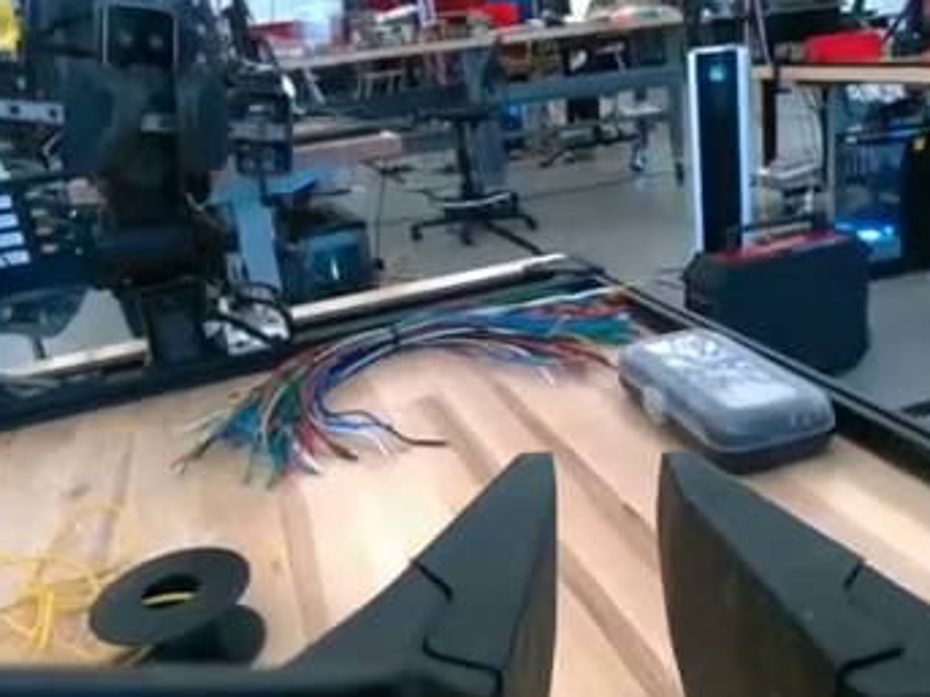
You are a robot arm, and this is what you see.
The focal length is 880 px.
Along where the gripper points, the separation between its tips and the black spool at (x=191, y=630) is 20 cm.
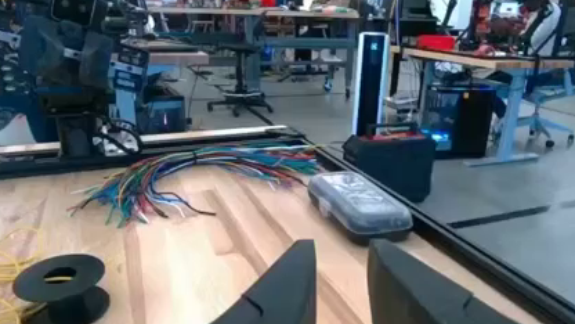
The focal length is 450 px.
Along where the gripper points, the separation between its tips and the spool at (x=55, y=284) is 21 cm.
